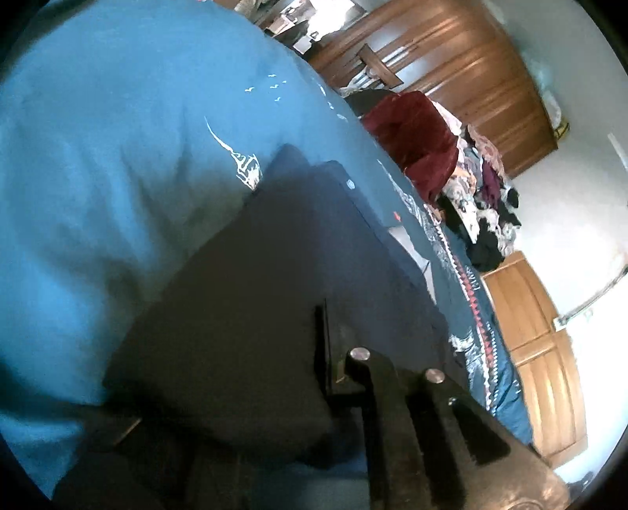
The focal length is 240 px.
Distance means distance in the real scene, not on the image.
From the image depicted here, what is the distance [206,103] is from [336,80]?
181.3 centimetres

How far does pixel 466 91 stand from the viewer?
134.1 cm

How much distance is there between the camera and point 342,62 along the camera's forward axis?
1406 millimetres

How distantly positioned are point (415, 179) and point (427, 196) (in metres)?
0.149

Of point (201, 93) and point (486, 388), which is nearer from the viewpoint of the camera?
point (201, 93)

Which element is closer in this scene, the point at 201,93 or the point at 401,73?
the point at 201,93

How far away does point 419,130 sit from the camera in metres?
1.197

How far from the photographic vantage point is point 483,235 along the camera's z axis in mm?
1294

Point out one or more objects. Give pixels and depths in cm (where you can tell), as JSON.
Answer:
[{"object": "large dark navy garment", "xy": [294, 274]}, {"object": "dark red garment", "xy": [415, 144], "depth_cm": 124.5}, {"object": "blue bedspread", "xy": [98, 156]}]

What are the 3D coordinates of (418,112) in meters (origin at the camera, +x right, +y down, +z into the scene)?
(0.654, -0.823, 1.150)

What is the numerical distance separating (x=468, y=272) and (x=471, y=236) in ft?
1.257

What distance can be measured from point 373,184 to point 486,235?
1354 millimetres

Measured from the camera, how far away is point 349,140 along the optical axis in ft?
1.664

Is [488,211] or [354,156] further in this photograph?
[488,211]

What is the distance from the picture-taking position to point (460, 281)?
80.3cm

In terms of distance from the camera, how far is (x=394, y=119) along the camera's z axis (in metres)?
1.221

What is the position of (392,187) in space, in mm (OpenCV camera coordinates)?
(235, -179, 629)

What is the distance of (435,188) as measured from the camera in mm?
1334
